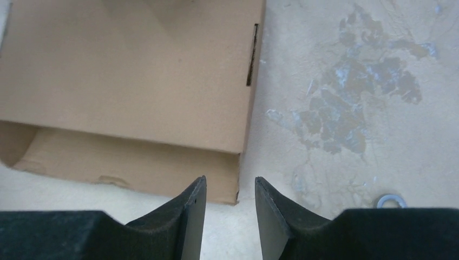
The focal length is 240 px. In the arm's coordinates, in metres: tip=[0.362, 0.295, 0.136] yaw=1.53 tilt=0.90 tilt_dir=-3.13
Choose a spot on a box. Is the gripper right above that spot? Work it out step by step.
Box: pixel (128, 72)
Spot straight below the gripper: (239, 165)
Error right in the picture ≈ -0.103 m
Error up in the picture ≈ 0.091 m
Picture right, in the arm's axes = (cos(yaw), sin(yaw)) = (cos(1.53), sin(1.53)) = (0.041, 0.999)
Picture up, in the arm's axes = (-sin(yaw), cos(yaw)) = (-0.999, 0.041)
Move = error right * picture right + error up * picture up = -0.103 * (0.041, 0.999) + 0.091 * (-0.999, 0.041) = (-0.095, -0.099) m
Target = tip + move = (0.362, 0.295) + (-0.095, -0.099) = (0.267, 0.196) m
Distance to move = sqrt((-0.095)^2 + (-0.099)^2) = 0.137 m
Lined up (within 0.02 m)? 0.137 >= 0.02, so no
